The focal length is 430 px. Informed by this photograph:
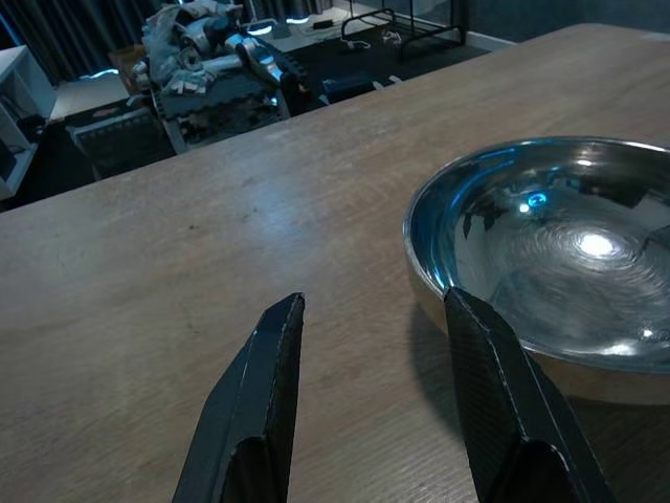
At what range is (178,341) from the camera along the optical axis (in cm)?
24.7

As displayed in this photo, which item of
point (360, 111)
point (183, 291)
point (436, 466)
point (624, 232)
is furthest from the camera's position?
point (360, 111)

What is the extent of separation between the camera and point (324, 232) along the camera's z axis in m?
0.306

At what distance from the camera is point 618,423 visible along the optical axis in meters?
0.175

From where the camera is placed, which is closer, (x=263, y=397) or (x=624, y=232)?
(x=263, y=397)

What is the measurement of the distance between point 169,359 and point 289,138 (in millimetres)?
282

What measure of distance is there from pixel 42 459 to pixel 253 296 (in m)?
0.127

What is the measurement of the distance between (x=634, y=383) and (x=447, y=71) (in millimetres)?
482

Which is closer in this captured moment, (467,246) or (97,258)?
(467,246)

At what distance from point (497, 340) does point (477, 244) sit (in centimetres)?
16.1

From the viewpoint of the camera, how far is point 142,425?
0.207 metres

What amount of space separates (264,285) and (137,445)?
0.360 ft

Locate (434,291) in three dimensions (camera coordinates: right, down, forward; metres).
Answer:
(0.038, 0.016, 0.180)

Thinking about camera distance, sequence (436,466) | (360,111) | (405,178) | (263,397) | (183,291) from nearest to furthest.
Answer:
1. (263,397)
2. (436,466)
3. (183,291)
4. (405,178)
5. (360,111)

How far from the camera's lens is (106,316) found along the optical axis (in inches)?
10.80

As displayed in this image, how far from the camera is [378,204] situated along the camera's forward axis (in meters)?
0.322

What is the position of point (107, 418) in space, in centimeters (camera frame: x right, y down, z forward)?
(-11.6, 8.2, 21.3)

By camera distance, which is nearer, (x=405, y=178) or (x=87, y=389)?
(x=87, y=389)

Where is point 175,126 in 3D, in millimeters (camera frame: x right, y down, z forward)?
(-584, -441, 1511)

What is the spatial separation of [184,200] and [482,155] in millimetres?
259

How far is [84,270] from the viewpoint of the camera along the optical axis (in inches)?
12.64

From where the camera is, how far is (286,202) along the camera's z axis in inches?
13.74

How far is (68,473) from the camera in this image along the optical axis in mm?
194
